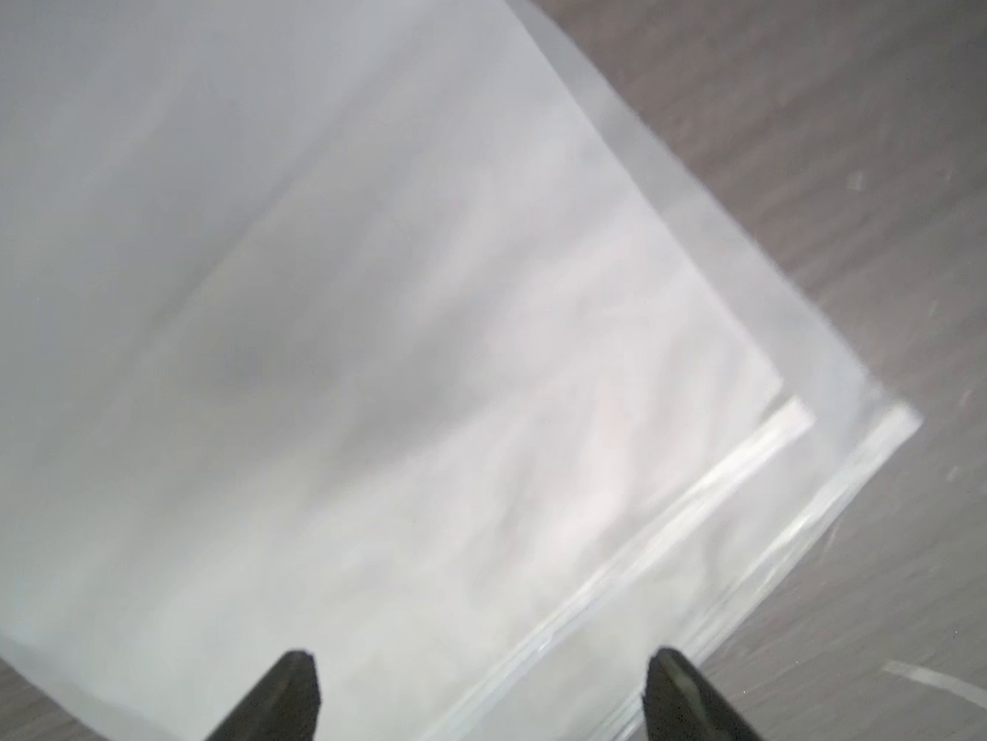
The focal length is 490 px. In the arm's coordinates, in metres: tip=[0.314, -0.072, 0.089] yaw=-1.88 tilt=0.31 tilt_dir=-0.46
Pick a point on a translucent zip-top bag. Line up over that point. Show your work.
Translucent zip-top bag: at (265, 330)
Spot straight below the gripper: (462, 528)
Offset right in the picture ~ -0.058 m
Offset up in the picture ~ 0.061 m
Picture right, in the arm's axes = (cos(yaw), sin(yaw)) = (cos(-1.88), sin(-1.88)) = (-0.304, -0.953)
Picture up, in the arm's axes = (-sin(yaw), cos(yaw)) = (0.953, -0.304)
Move = offset right * picture right + offset up * picture up = -0.058 * (-0.304, -0.953) + 0.061 * (0.953, -0.304) = (0.076, 0.037) m
New position = tip + move = (0.314, -0.072) + (0.076, 0.037) = (0.390, -0.035) m
Length of the move = sqrt(0.076**2 + 0.037**2) = 0.085 m
Lined up before moving (within 0.02 m)? 0.085 >= 0.02, so no
